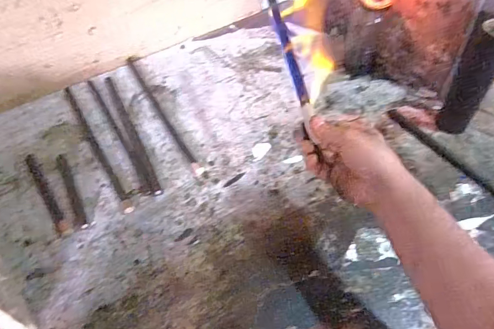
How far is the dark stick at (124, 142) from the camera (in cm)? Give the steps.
Opposite edges: (92, 82), (148, 192)
Actual size ≈ 22.5 cm
Size in the image = √((148 - 92)² + (192 - 82)²) = 123 px
Focal length ≈ 370 px
Distance = focal length · actual size / size in the image = 370 · 22.5 / 123 = 67.7 cm
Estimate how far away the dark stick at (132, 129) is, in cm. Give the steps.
Opposite edges: (108, 77), (158, 194)
Actual size ≈ 23.5 cm
Size in the image = √((158 - 108)² + (194 - 77)²) = 127 px
Distance = focal length · actual size / size in the image = 370 · 23.5 / 127 = 68.5 cm
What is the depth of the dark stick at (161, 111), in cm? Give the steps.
Opposite edges: (129, 57), (201, 176)
Actual size ≈ 26.3 cm
Size in the image = √((201 - 129)² + (176 - 57)²) = 139 px
Distance = focal length · actual size / size in the image = 370 · 26.3 / 139 = 70.0 cm
